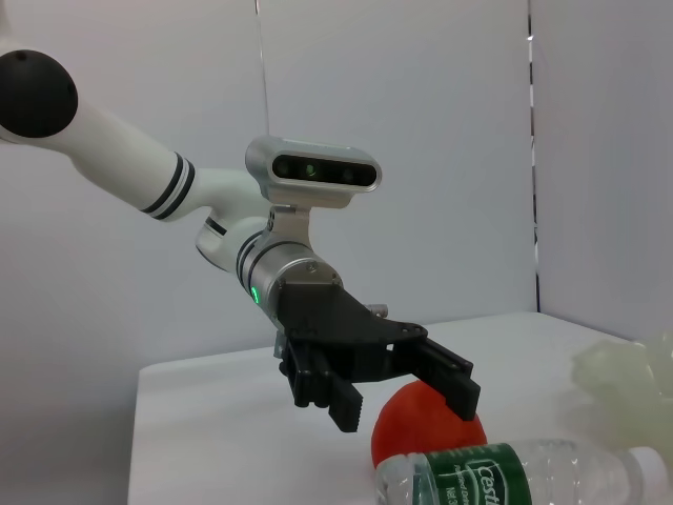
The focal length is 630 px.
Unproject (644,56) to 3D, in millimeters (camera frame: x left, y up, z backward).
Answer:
(-340, 224, -728)

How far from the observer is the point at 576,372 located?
0.570 meters

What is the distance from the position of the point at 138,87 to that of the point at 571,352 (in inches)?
24.77

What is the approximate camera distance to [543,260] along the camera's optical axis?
3.213 ft

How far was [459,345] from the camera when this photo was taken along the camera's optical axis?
83.7cm

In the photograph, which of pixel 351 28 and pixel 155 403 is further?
pixel 351 28

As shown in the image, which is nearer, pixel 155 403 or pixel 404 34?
pixel 155 403

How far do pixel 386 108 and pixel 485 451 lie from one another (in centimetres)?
61.8

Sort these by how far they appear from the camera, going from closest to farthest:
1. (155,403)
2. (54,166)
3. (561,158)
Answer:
(155,403), (54,166), (561,158)

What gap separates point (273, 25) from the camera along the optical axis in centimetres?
84.8

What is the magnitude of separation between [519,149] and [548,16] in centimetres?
18.9

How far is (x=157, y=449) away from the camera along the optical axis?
1.851 ft

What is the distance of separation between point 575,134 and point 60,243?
2.253 ft

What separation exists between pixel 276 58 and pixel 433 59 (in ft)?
0.746

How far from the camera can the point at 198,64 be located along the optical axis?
828 mm

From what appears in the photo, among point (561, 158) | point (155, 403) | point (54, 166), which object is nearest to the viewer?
point (155, 403)

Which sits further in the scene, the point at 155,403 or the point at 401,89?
the point at 401,89

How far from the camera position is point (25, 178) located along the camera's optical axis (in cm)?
78.1

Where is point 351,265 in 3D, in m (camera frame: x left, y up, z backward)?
(-0.012, -0.017, -0.923)

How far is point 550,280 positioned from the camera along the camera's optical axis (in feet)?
3.168

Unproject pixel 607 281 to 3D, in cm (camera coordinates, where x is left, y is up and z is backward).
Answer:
(-34.4, -3.6, -83.7)

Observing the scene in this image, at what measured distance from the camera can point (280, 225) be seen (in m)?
0.485

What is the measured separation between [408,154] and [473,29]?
20.1 centimetres
